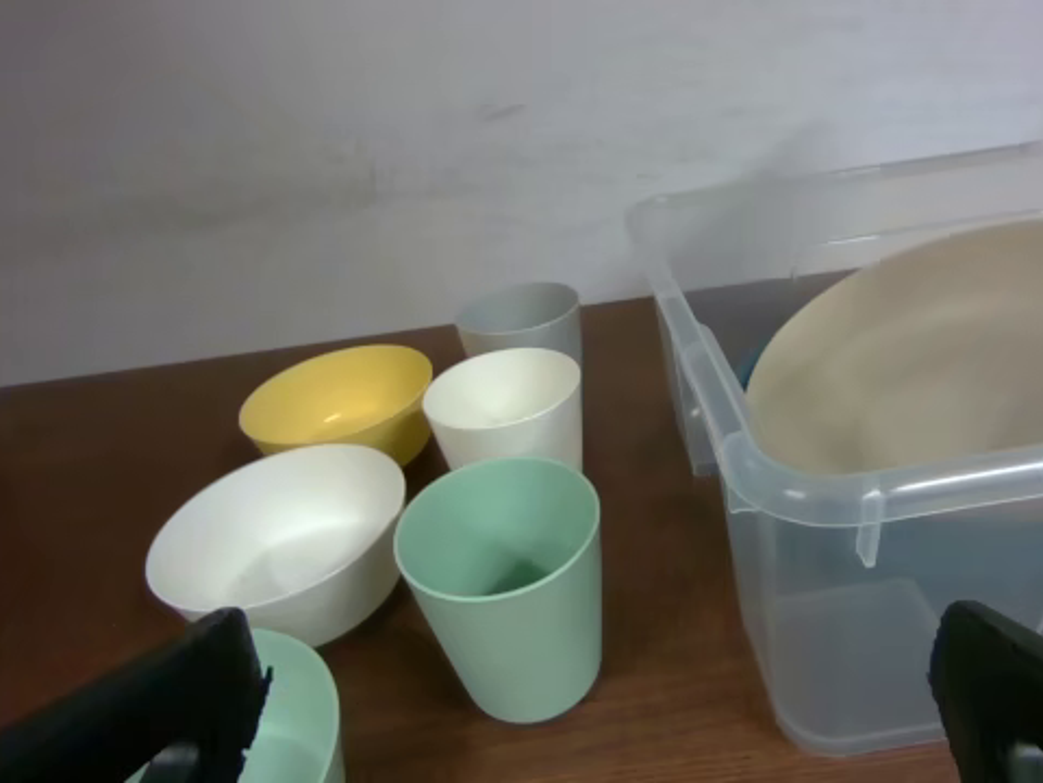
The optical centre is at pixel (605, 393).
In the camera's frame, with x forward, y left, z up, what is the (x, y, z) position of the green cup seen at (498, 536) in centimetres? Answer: (29.5, 4.5, -5.9)
